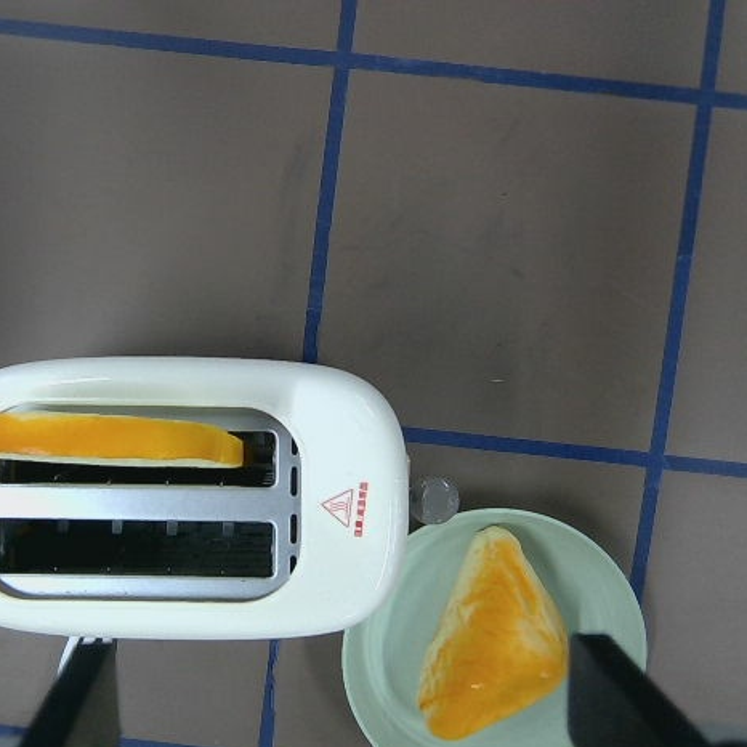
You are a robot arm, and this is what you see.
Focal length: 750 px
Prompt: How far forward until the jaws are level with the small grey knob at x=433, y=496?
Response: 200 millimeters

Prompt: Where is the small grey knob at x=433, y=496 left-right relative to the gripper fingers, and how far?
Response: right 61 millimeters

